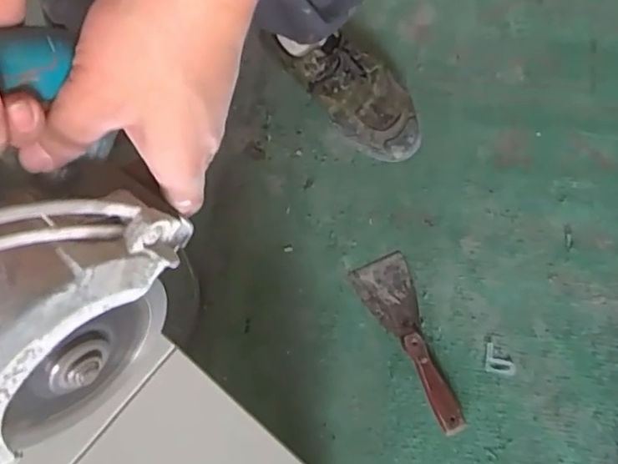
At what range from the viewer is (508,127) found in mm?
741

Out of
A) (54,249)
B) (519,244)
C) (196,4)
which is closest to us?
(196,4)

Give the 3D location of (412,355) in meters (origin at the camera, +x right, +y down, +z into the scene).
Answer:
(0.123, 0.147, 0.656)

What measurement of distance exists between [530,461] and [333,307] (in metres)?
0.284

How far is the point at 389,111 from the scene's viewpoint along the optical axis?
724 millimetres

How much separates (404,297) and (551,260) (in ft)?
0.624

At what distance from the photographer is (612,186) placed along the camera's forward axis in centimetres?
71.9

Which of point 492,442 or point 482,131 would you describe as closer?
point 492,442

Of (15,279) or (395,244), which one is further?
(395,244)

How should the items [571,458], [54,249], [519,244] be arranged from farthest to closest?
1. [519,244]
2. [571,458]
3. [54,249]

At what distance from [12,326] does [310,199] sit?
1.748 feet

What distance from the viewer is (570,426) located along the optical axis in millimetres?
637

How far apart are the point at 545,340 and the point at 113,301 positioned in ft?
1.869

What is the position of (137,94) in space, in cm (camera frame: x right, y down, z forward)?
(-7.0, -5.6, 22.6)

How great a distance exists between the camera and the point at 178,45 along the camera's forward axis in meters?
0.219

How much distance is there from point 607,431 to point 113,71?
0.657 meters

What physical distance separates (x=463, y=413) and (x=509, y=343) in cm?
10.2

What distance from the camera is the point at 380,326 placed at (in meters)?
0.682

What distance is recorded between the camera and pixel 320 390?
667 millimetres

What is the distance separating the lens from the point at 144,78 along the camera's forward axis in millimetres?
222

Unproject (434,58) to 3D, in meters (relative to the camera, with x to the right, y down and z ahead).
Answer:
(0.180, -0.249, 0.792)

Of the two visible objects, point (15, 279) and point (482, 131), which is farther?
point (482, 131)

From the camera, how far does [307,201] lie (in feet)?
2.405
